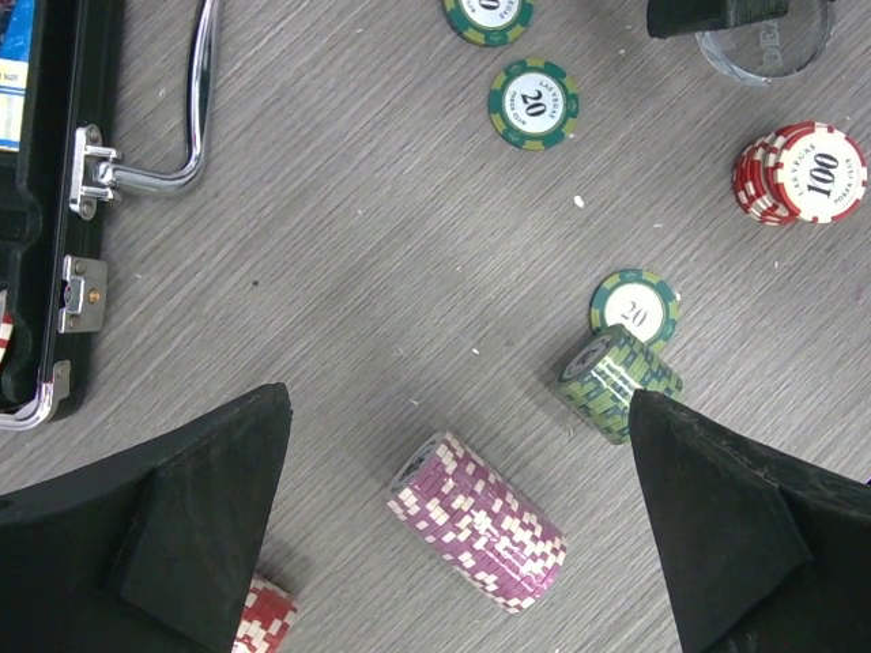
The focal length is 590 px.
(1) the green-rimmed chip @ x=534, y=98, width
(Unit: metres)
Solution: 0.040 m
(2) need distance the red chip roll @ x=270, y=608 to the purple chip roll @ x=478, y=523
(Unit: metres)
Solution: 0.088 m
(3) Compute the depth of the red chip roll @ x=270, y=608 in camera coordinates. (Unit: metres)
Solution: 0.226 m
